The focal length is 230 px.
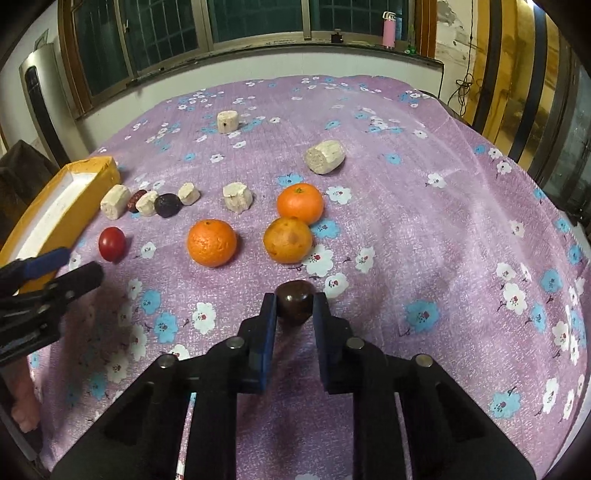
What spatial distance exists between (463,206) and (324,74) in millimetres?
1185

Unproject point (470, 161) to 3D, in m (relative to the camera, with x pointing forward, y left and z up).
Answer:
(0.217, -0.233, 0.108)

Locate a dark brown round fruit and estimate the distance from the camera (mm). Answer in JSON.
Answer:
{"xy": [294, 301], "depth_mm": 116}

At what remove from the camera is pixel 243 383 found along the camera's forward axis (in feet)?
0.210

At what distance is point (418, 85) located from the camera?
0.890 m

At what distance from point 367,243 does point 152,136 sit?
0.446 metres

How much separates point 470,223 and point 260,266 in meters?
0.168

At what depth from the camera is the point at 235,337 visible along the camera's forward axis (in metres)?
0.080

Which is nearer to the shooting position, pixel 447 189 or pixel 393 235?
pixel 393 235

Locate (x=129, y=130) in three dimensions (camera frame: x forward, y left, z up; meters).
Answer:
(0.423, 0.425, 0.296)

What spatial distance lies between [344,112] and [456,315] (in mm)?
305

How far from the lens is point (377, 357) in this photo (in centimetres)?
6.7

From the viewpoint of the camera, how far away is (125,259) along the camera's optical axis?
0.532 ft

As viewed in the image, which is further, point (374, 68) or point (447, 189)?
point (374, 68)

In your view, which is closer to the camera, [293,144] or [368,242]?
[368,242]

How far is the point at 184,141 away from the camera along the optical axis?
0.979 ft

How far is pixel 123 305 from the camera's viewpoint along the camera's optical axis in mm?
135

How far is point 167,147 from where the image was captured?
295mm
